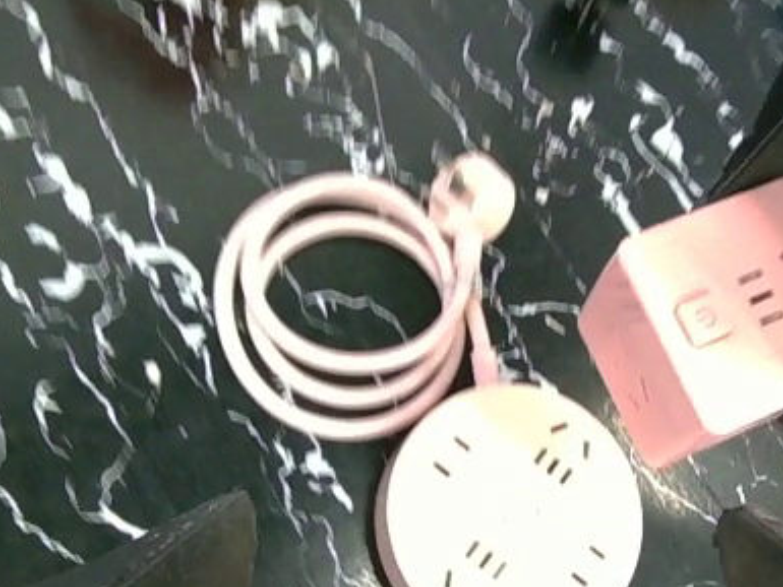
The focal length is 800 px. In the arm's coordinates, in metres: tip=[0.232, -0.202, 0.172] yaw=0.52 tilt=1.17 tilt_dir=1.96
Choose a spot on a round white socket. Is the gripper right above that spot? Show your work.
Round white socket: pixel (509, 508)
Where the gripper would land: (365, 577)
Gap right in the picture ≈ 0.048 m
Gap up in the picture ≈ 0.025 m
Picture right, in the arm's axes = (cos(yaw), sin(yaw)) = (cos(0.52), sin(0.52)) = (0.868, 0.497)
Picture up, in the arm's axes = (-sin(yaw), cos(yaw)) = (-0.497, 0.868)
Move = gap right × picture right + gap up × picture up = 0.048 × (0.868, 0.497) + 0.025 × (-0.497, 0.868) = (0.029, 0.046) m
Target = tip + move = (0.232, -0.202) + (0.029, 0.046) = (0.261, -0.156) m
Distance to move = √(0.029² + 0.046²) = 0.054 m
Lined up (within 0.02 m)? 0.054 ≥ 0.02, so no
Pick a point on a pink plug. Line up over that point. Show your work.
Pink plug: pixel (723, 311)
Where the gripper would land: (365, 577)
Gap right in the picture ≈ 0.071 m
Gap up in the picture ≈ 0.062 m
Picture right, in the arm's axes = (cos(yaw), sin(yaw)) = (cos(0.52), sin(0.52)) = (0.868, 0.497)
Picture up, in the arm's axes = (-sin(yaw), cos(yaw)) = (-0.497, 0.868)
Move = gap right × picture right + gap up × picture up = 0.071 × (0.868, 0.497) + 0.062 × (-0.497, 0.868) = (0.031, 0.089) m
Target = tip + move = (0.232, -0.202) + (0.031, 0.089) = (0.263, -0.113) m
Distance to move = √(0.031² + 0.089²) = 0.094 m
Lined up already (within 0.02 m)? 0.094 ≥ 0.02, so no
